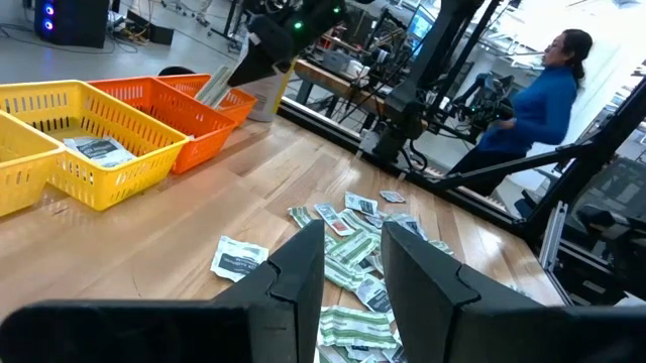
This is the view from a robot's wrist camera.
How far is the yellow tray near <64, 107> beyond where the jaws currently end, along the gripper axis in metres? Number only. 0.271
sideways + vertical offset from gripper axis to the yellow tray near <64, 107>
Report lengths in metres. Number only. Count right and down as positive. [-0.302, -0.014]
